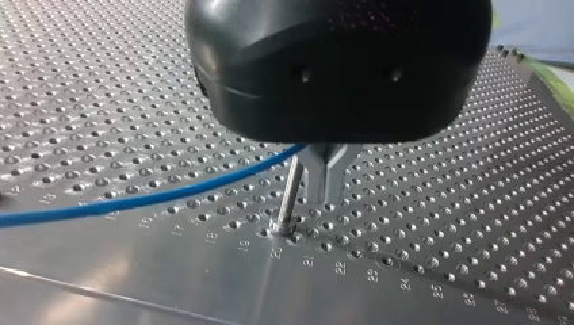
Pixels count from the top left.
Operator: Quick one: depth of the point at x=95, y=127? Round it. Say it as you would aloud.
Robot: Thirty-one centimetres
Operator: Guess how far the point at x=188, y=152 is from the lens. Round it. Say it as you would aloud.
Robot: Thirty-one centimetres
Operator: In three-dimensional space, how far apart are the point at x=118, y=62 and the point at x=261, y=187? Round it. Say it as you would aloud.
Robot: Twenty-two centimetres
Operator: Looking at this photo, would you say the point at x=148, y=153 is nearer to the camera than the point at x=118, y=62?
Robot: Yes
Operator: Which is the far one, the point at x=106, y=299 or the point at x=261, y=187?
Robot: The point at x=261, y=187
